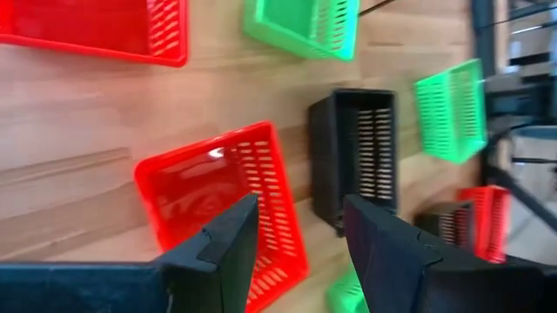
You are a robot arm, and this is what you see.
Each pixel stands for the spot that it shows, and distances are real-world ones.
Q1. What's the as-the-crow-flies distance from the spot at pixel column 235, row 89 to the spot at pixel column 433, row 71?
A1. 0.381 metres

Q2. What's the camera depth reading for the spot at pixel column 207, row 98?
A2. 0.262 metres

Q3. Give me the range from the camera to the spot at pixel column 68, row 35.
A3. 0.200 metres

Q4. I want to know how far the spot at pixel column 447, row 183 is from the camera.
A4. 0.539 metres

Q5. I'd like to know the distance between the spot at pixel column 447, row 183 and the spot at pixel column 68, row 35.
A5. 0.599 metres

Q6. Which is the closer of the two, the spot at pixel column 235, row 89 or the spot at pixel column 369, row 246?
A6. the spot at pixel column 369, row 246

Q7. What's the distance from my viewpoint to the spot at pixel column 433, row 71?
A7. 0.483 metres

Q8. Please determine how far apart the spot at pixel column 369, row 246 and the spot at pixel column 207, row 98 are.
A8. 0.219 metres

